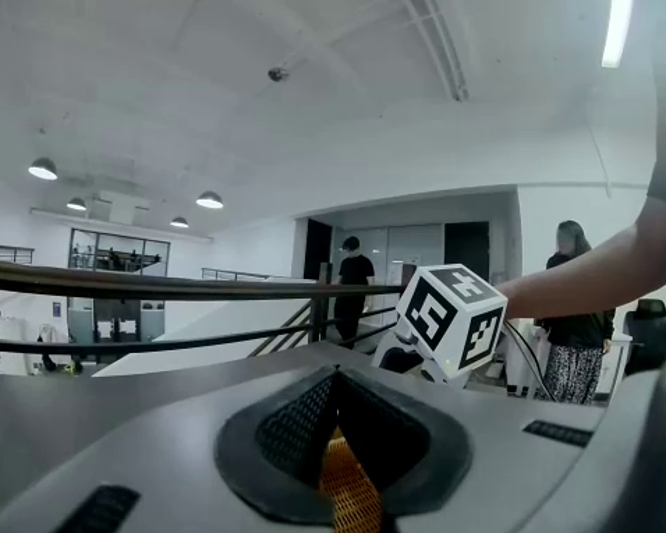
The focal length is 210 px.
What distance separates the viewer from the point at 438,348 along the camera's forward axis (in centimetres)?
16.8

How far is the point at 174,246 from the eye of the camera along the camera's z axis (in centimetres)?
577.8

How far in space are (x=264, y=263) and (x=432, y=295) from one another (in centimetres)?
499.8

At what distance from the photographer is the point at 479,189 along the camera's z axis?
80.82 inches

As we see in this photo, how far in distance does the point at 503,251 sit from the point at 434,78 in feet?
9.995

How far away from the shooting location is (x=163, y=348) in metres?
0.653

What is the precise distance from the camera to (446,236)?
4.104 metres

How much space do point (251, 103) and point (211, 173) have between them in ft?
9.163

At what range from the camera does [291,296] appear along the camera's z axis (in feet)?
3.600

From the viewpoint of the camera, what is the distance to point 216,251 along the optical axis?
6506 mm

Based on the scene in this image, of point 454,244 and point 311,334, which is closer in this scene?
point 311,334

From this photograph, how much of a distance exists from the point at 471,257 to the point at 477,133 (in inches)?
98.84

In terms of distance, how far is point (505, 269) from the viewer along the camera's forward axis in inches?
117.79

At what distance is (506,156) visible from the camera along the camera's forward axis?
1795 millimetres

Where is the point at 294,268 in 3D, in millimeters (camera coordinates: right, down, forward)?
(-807, 45, 4391)

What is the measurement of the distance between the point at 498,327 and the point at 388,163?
3.033m

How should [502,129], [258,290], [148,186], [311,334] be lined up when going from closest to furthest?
1. [258,290]
2. [311,334]
3. [502,129]
4. [148,186]

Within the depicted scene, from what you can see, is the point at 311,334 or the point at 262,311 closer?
the point at 311,334

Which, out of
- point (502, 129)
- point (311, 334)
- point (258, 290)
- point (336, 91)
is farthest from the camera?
point (336, 91)

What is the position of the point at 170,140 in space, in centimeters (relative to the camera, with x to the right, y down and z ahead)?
(-331.0, -254.5, 328.2)

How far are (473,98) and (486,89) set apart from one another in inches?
8.59

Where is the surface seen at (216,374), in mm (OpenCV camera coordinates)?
(-382, 355, 602)
